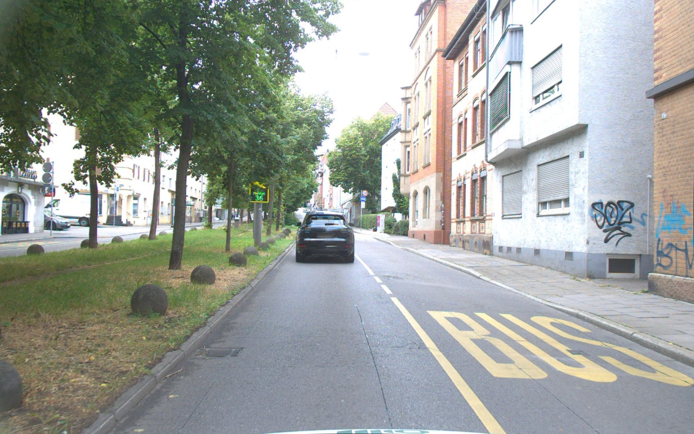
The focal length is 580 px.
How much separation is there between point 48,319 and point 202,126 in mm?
7429

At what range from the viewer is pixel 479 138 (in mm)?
25704

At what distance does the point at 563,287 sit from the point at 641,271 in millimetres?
3194

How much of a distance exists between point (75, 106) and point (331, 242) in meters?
10.8

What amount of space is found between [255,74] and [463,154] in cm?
1627

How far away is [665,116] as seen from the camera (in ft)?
38.6

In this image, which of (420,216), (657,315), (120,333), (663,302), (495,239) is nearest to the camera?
(120,333)

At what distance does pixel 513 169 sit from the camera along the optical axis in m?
21.1

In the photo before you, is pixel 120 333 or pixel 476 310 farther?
pixel 476 310

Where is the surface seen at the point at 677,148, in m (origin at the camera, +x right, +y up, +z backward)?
(6.33, 1.21, -11.36)

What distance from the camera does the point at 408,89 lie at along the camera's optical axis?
146 ft

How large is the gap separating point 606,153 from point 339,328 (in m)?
10.1

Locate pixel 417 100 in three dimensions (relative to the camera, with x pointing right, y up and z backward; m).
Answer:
(4.65, 7.78, -42.16)

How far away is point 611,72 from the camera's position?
15.1 meters

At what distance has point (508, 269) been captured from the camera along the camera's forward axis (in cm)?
1717

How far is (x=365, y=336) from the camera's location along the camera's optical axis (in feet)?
24.9

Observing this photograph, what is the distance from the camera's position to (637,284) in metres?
13.9

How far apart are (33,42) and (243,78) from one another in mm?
8385

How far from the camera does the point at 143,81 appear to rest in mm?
13259

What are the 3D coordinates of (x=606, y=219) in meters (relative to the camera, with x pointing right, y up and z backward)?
(6.52, -0.15, -14.99)

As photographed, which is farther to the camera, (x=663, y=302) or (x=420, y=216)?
(x=420, y=216)

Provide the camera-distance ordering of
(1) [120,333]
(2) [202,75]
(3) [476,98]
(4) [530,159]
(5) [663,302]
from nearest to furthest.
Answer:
(1) [120,333] → (5) [663,302] → (2) [202,75] → (4) [530,159] → (3) [476,98]
